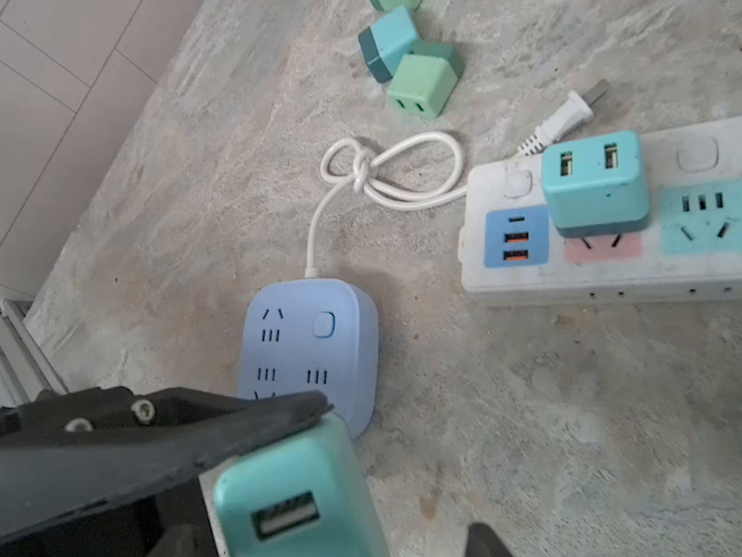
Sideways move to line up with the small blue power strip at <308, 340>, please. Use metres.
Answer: left 0.012 metres
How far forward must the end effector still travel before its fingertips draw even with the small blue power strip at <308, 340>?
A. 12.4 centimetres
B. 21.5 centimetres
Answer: B
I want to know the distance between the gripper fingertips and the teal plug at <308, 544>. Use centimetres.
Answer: 0.7 centimetres
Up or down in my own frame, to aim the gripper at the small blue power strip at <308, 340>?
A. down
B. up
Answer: A
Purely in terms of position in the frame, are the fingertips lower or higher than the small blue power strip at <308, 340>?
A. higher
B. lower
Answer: B
